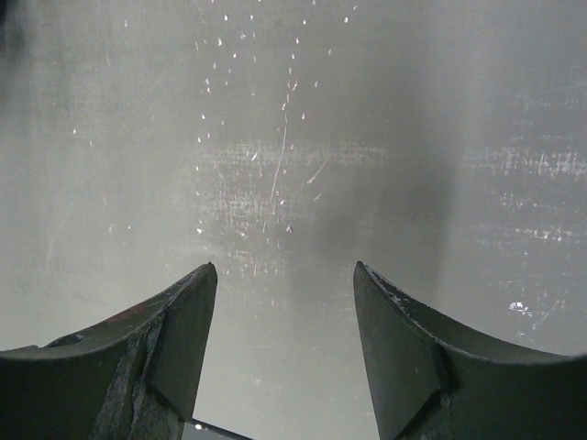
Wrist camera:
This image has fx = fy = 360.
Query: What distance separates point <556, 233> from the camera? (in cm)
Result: About 14.4 cm.
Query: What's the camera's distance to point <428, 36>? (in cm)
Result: About 14.7 cm.
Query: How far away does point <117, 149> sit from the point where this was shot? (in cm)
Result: About 22.3 cm.
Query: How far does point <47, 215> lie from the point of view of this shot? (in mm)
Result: About 261 mm.
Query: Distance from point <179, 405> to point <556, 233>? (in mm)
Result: About 153 mm.
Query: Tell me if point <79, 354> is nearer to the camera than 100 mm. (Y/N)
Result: Y.
